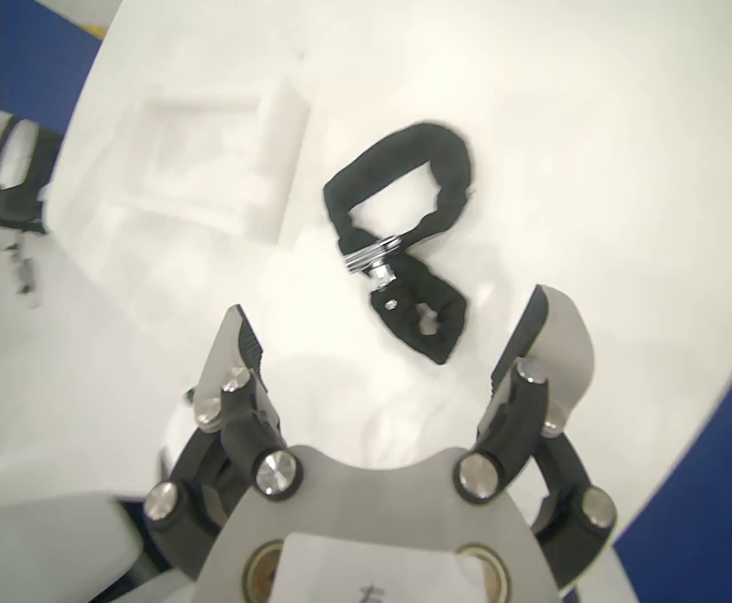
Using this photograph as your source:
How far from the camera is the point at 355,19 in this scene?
0.284m

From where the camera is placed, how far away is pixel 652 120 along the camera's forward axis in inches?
7.80

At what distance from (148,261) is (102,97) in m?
0.384

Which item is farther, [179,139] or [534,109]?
[179,139]

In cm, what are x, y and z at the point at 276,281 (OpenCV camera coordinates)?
(-10.9, -0.2, 30.4)

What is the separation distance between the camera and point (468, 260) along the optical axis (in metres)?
0.240

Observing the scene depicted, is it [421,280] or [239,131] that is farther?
[239,131]

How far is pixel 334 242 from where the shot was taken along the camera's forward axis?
0.926ft

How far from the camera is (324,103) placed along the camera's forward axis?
29.2 cm

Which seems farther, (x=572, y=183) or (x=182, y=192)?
(x=182, y=192)

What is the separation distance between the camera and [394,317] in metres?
0.235

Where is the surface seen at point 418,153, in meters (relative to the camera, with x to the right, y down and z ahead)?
(0.039, -0.114, 0.241)

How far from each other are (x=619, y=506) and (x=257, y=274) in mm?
396

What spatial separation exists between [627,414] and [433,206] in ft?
0.740

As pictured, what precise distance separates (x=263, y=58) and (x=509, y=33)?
0.916 feet

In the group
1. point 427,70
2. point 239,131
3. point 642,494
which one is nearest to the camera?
point 642,494

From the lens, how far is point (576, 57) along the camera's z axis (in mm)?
216

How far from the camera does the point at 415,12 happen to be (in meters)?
0.262

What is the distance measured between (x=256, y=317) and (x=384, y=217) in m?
0.185

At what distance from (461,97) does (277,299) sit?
270 millimetres

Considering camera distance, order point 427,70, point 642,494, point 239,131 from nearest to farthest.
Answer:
1. point 642,494
2. point 427,70
3. point 239,131

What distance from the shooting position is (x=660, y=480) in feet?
0.607

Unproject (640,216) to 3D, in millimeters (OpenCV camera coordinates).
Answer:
(201, -50, 200)
